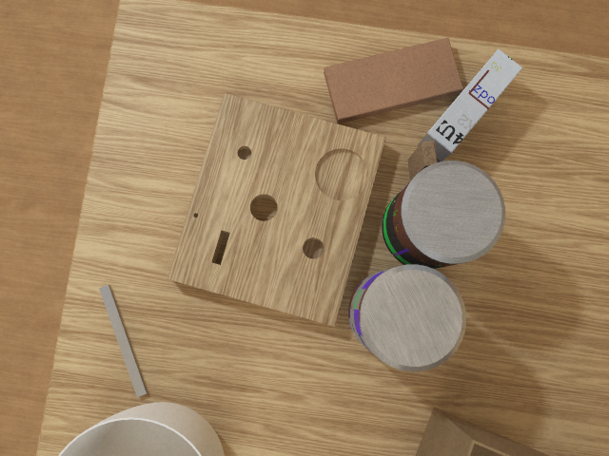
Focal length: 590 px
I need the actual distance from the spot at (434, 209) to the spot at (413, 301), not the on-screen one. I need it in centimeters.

6.6 cm

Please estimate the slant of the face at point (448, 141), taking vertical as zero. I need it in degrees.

89°

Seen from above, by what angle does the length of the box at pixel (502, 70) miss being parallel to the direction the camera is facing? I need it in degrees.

37°

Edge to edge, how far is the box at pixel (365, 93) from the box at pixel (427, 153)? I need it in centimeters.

4.7 cm

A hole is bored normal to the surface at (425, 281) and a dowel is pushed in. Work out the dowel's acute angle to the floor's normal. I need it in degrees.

0°

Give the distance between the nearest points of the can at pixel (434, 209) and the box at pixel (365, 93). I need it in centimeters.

7.3 cm

